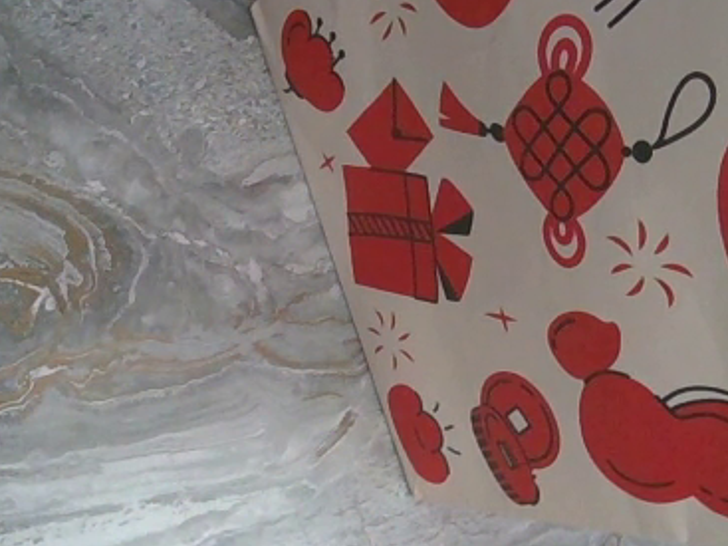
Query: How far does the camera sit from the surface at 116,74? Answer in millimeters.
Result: about 270 mm
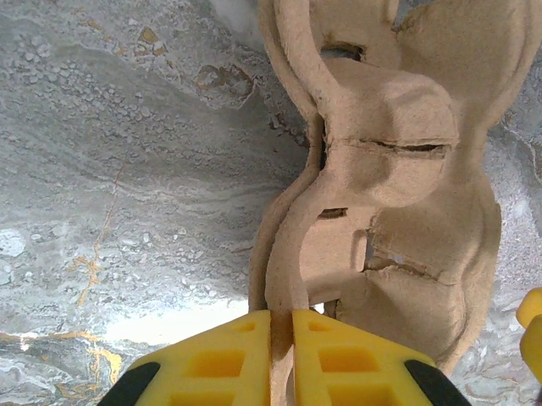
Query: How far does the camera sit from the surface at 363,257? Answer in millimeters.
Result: about 160 mm
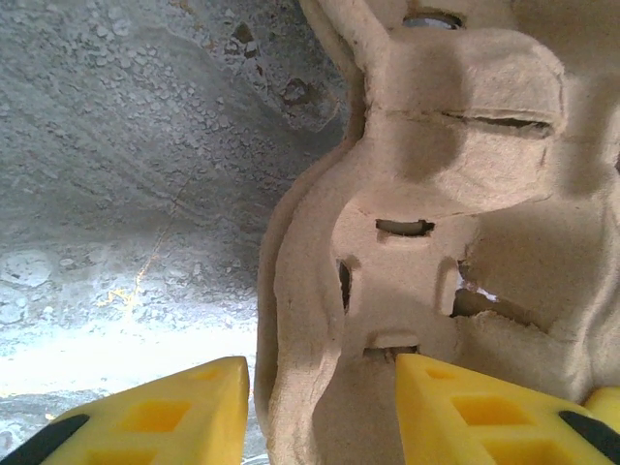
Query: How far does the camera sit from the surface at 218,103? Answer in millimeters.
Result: about 110 mm
